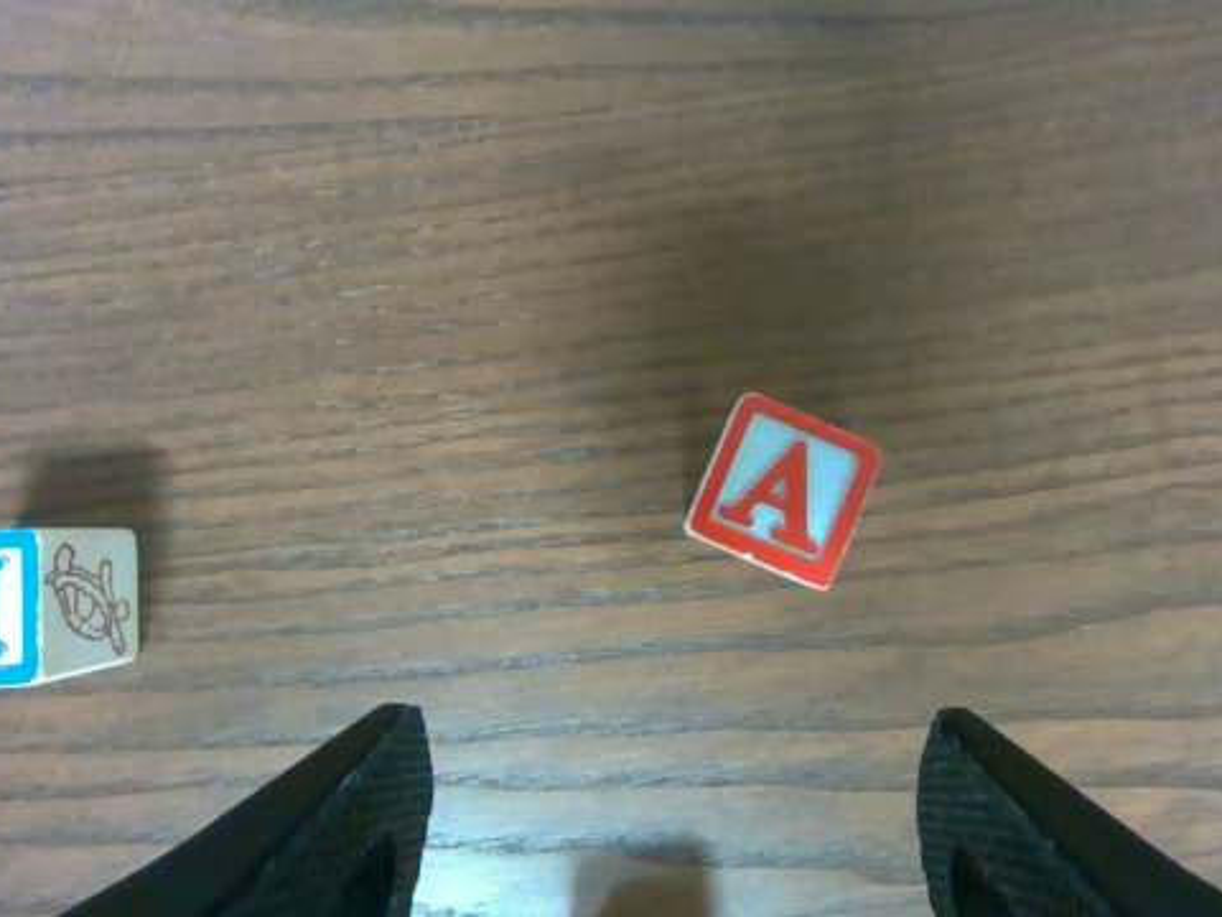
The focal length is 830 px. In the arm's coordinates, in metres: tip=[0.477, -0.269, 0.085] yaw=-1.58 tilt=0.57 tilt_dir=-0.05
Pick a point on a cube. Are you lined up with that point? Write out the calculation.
Cube: at (8, 602)
Where the gripper would land: (650, 656)
Offset right in the picture ≈ -0.122 m
Offset up in the picture ≈ 0.012 m
Picture right, in the arm's axes = (cos(yaw), sin(yaw)) = (cos(-1.58), sin(-1.58)) = (-0.009, -1.000)
Picture up, in the arm's axes = (-sin(yaw), cos(yaw)) = (1.000, -0.009)
Move = offset right × picture right + offset up × picture up = -0.122 × (-0.009, -1.000) + 0.012 × (1.000, -0.009) = (0.013, 0.122) m
New position = tip + move = (0.477, -0.269) + (0.013, 0.122) = (0.490, -0.147) m
Distance to move = √(0.013² + 0.122²) = 0.123 m
Lined up (within 0.02 m)? 0.123 ≥ 0.02, so no
